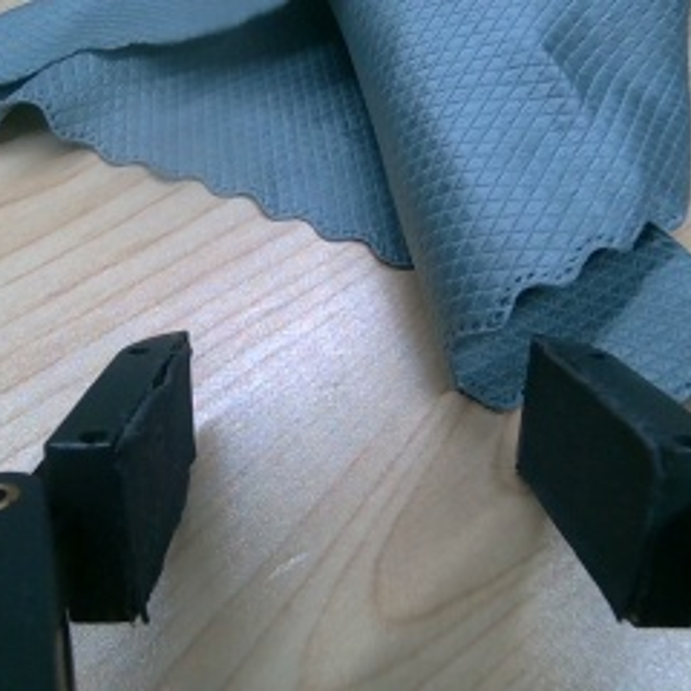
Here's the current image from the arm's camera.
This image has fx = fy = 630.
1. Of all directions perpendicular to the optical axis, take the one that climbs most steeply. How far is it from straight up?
Around 59 deg.
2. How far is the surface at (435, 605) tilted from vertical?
Around 90 deg.
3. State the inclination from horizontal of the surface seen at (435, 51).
Around 14 deg.
